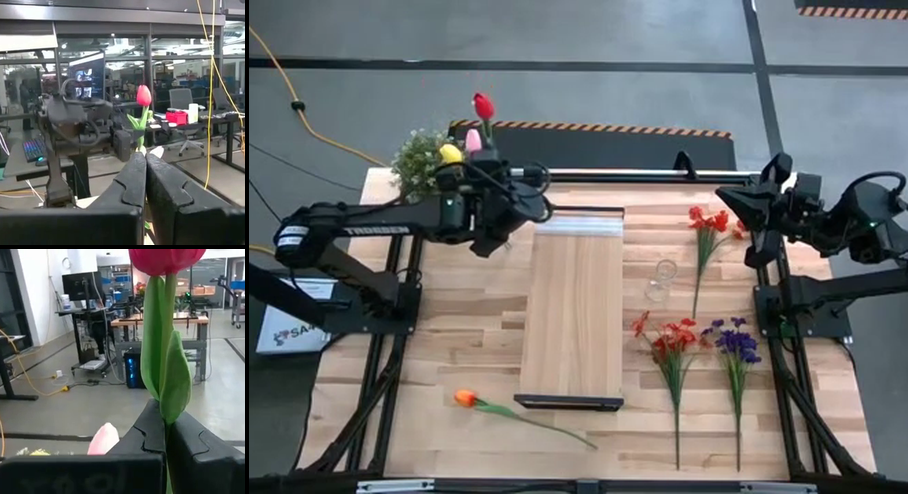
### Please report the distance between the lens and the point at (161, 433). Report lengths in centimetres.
7 cm.

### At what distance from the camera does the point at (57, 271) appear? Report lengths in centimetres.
576 cm.

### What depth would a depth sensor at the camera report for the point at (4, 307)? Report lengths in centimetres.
496 cm.

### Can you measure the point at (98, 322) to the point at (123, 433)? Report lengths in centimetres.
182 cm.

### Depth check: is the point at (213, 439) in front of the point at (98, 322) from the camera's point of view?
Yes.

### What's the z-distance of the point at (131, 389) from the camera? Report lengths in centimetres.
294 cm.

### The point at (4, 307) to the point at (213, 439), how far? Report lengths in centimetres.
569 cm.

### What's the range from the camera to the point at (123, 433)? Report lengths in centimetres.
208 cm.

